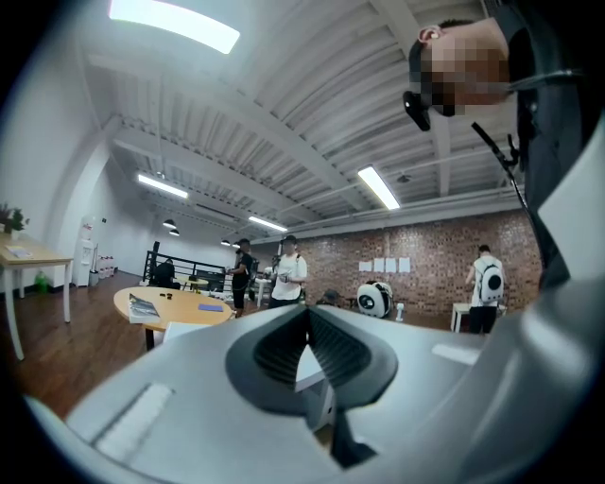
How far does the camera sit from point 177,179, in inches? 109.3 inches
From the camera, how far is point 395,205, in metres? 2.016 metres
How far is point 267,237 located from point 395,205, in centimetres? 399.1 centimetres
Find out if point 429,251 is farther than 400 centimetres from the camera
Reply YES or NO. NO
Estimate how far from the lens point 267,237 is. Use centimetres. 487.6 centimetres
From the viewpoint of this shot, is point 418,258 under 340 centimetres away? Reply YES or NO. YES
